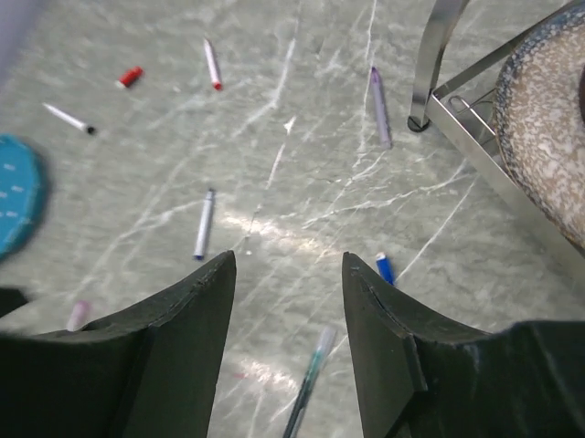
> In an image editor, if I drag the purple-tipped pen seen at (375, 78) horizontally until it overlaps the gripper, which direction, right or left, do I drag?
Left
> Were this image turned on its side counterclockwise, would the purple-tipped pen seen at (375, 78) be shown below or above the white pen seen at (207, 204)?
Above
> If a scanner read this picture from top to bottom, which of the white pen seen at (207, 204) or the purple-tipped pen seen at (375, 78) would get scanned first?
The purple-tipped pen
